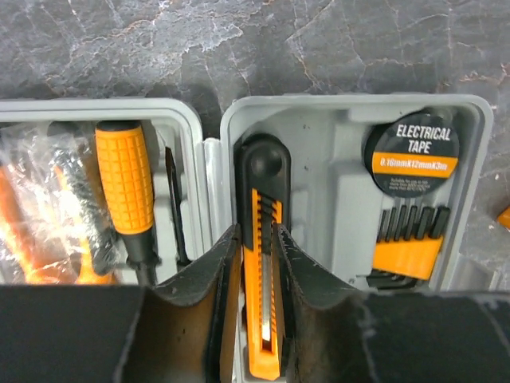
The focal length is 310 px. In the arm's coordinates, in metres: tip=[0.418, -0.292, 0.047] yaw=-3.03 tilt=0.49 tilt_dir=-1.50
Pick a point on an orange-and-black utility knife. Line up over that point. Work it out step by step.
Orange-and-black utility knife: pixel (263, 167)
Spot straight below the gripper: (255, 225)
Gap right in the picture ≈ 0.003 m
Gap up in the picture ≈ 0.031 m
Picture right, in the arm's axes = (cos(yaw), sin(yaw)) = (cos(-3.03), sin(-3.03)) = (-0.994, -0.111)
Picture up, in the arm's axes = (-sin(yaw), cos(yaw)) = (0.111, -0.994)
Move = gap right × picture right + gap up × picture up = 0.003 × (-0.994, -0.111) + 0.031 × (0.111, -0.994) = (0.000, -0.031) m
Target = tip + move = (0.418, -0.292) + (0.000, -0.031) = (0.418, -0.323) m
Length of the move = √(0.000² + (-0.031)²) = 0.031 m
Lined up to begin with (within 0.02 m)? 0.031 ≥ 0.02, so no
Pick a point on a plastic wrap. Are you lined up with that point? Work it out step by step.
Plastic wrap: pixel (57, 233)
Spot straight below the gripper: (255, 225)
Gap right in the picture ≈ -0.099 m
Gap up in the picture ≈ -0.002 m
Picture right, in the arm's axes = (cos(yaw), sin(yaw)) = (cos(-3.03), sin(-3.03)) = (-0.994, -0.111)
Picture up, in the arm's axes = (-sin(yaw), cos(yaw)) = (0.111, -0.994)
Move = gap right × picture right + gap up × picture up = -0.099 × (-0.994, -0.111) + (-0.002) × (0.111, -0.994) = (0.098, 0.013) m
Target = tip + move = (0.418, -0.292) + (0.098, 0.013) = (0.516, -0.279) m
Length of the move = √(0.098² + 0.013²) = 0.099 m
Lined up (within 0.02 m)? 0.099 ≥ 0.02, so no
